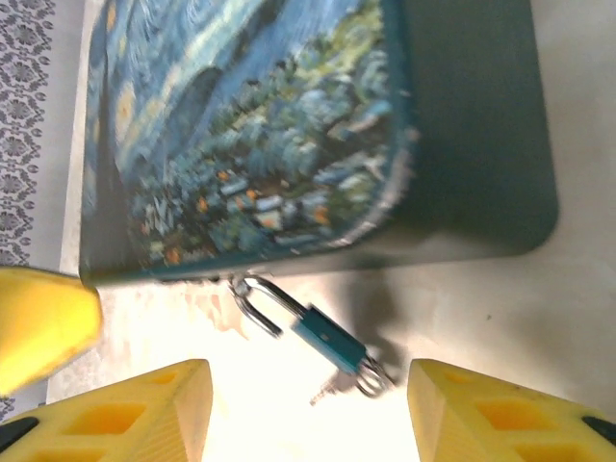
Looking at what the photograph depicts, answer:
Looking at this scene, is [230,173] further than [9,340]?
No

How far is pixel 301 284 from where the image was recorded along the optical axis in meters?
0.17

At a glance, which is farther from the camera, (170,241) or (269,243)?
(170,241)

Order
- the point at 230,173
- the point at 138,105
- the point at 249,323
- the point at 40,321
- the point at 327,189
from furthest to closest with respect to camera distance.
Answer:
the point at 249,323 → the point at 40,321 → the point at 138,105 → the point at 230,173 → the point at 327,189

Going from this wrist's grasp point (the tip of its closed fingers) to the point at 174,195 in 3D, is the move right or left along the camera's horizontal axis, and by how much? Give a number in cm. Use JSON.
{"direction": "left", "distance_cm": 3.5}

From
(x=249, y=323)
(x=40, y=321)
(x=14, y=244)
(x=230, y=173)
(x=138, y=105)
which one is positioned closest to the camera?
(x=230, y=173)

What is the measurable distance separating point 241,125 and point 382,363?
0.10m

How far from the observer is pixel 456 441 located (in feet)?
0.21

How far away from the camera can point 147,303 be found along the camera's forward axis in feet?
1.00

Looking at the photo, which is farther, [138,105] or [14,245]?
[14,245]

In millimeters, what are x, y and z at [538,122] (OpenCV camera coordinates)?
(58, -29, 95)

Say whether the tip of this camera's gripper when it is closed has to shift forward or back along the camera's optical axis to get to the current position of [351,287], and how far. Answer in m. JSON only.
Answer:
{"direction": "forward", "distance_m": 0.056}

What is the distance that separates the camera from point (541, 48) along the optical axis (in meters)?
0.10

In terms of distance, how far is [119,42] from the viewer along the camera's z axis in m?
0.14

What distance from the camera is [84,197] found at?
0.558ft

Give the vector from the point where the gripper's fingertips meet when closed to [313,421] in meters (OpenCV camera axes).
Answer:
(0.002, 0.043, 0.066)

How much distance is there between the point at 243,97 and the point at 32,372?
16.3cm

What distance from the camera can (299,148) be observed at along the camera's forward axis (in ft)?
0.21

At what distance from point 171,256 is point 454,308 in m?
0.09

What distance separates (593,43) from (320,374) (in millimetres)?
142

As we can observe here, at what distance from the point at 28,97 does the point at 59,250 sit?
0.824 feet

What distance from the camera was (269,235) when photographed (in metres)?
0.07

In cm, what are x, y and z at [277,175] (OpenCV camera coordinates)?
(-0.5, -1.1, 6.7)

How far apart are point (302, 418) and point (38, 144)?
2.187 ft

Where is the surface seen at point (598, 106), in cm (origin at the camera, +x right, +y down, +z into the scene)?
(7.3, -3.3, 9.5)

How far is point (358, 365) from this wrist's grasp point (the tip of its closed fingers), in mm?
33

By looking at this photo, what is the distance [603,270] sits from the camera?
0.09 m
